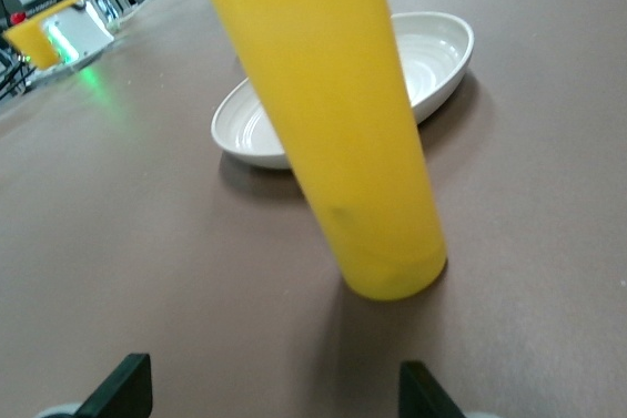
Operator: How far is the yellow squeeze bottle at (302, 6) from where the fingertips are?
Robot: The separation between the fingertips and the yellow squeeze bottle at (302, 6) measures 0.125 m.
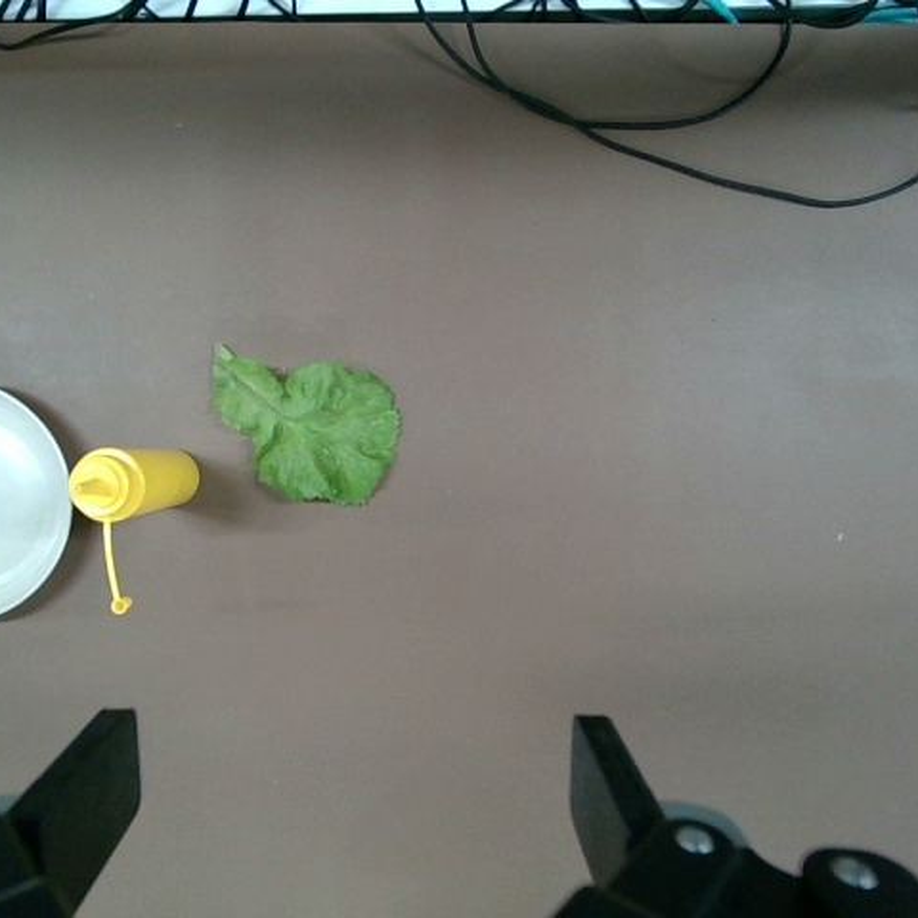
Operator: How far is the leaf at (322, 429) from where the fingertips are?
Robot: The separation between the fingertips and the leaf at (322, 429) measures 0.448 m.
